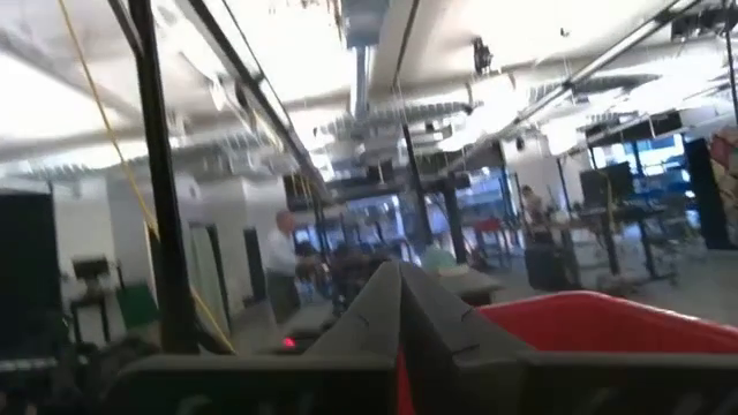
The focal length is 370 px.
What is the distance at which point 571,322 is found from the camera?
1.988 ft

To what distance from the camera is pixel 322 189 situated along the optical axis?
16.455 feet

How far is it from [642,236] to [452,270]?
412.0 centimetres

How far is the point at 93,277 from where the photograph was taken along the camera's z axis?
5.046 m

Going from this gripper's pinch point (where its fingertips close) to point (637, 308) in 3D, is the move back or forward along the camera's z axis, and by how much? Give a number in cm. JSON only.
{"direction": "forward", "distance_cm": 37.3}

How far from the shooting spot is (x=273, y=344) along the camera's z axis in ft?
3.730

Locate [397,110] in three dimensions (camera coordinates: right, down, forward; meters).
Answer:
(0.407, -1.320, 4.921)

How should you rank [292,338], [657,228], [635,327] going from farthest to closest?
[657,228]
[292,338]
[635,327]

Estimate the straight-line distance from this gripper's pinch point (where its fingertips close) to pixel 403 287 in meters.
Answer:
0.021

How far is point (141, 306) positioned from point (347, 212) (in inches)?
128.44

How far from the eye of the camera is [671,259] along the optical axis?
168.08 inches

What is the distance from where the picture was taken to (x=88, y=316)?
16.178 feet

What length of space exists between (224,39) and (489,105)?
3722 millimetres

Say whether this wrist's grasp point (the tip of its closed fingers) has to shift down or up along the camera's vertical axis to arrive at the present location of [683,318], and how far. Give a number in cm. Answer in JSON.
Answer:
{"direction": "down", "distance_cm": 10.5}

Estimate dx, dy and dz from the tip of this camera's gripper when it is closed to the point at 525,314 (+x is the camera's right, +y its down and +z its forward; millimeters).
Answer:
(251, 152, 501)

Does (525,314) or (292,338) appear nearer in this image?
(525,314)

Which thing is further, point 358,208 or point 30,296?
point 358,208

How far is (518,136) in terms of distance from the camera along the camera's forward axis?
202.06 inches

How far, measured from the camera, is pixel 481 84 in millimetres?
4957

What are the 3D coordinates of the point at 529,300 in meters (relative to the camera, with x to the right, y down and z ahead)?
(0.271, 0.150, 0.616)

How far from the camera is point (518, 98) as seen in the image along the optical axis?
489.6 cm

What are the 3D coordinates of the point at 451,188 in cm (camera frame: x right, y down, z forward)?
(33.0, -8.4, 144.9)

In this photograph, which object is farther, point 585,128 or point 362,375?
point 585,128

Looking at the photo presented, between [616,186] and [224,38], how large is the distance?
14.757 ft

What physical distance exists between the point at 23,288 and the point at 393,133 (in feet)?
13.276

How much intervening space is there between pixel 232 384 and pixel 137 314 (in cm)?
629.1

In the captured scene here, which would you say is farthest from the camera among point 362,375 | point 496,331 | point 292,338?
point 292,338
